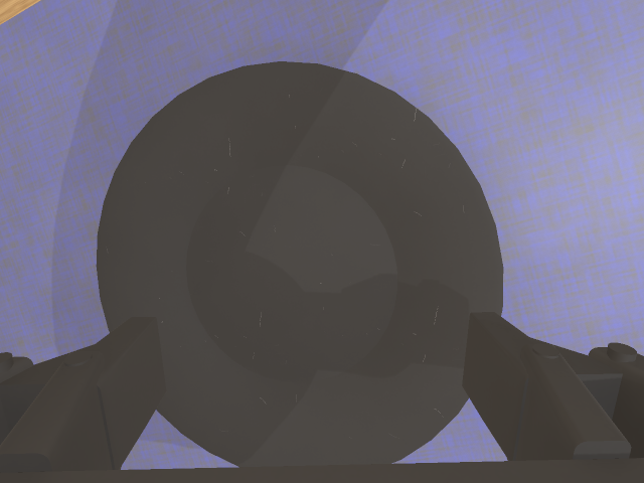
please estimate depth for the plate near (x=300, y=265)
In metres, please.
0.167 m

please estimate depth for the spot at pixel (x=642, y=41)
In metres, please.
0.132 m

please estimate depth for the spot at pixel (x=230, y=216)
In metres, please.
0.172 m

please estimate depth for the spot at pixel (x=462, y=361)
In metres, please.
0.145 m

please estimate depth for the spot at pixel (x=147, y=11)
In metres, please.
0.173 m

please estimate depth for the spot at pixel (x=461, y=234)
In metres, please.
0.140 m

